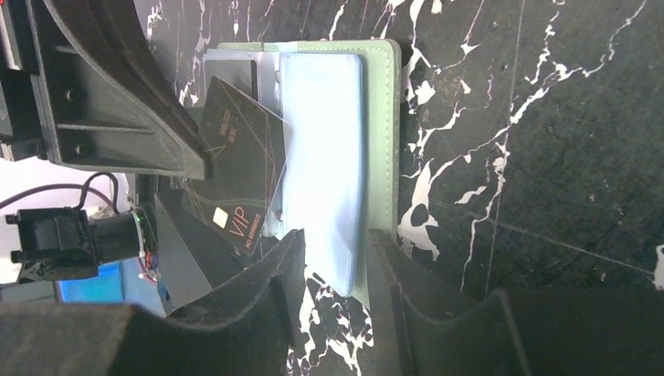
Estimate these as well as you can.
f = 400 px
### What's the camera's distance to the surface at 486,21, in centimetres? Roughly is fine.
The surface at 486,21 sits about 11 centimetres away.

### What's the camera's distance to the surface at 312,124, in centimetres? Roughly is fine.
The surface at 312,124 sits about 16 centimetres away.

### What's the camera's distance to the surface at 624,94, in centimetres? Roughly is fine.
The surface at 624,94 sits about 8 centimetres away.

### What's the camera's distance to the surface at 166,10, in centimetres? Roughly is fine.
The surface at 166,10 sits about 33 centimetres away.

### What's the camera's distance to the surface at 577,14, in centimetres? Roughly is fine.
The surface at 577,14 sits about 9 centimetres away.

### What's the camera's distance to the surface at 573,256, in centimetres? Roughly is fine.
The surface at 573,256 sits about 10 centimetres away.

